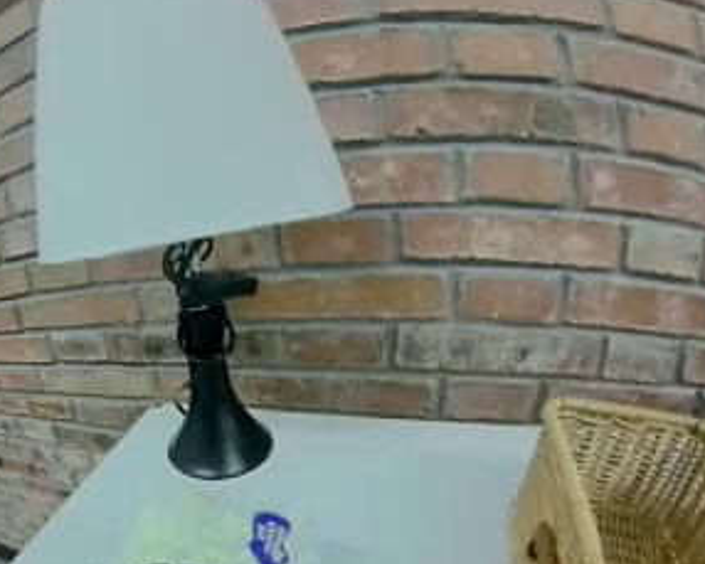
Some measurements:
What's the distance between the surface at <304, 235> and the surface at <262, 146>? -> Roughly 22.9cm.
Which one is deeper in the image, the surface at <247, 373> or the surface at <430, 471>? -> The surface at <247, 373> is the farther one.
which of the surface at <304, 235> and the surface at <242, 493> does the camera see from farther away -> The surface at <304, 235> is further.
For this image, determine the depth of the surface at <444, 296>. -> Close to 42.8cm.
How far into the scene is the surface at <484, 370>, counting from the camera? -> It's roughly 44.6cm from the lens.
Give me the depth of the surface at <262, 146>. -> Somewhere near 18.3cm.
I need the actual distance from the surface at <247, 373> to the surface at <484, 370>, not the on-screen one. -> My estimate is 27.8cm.
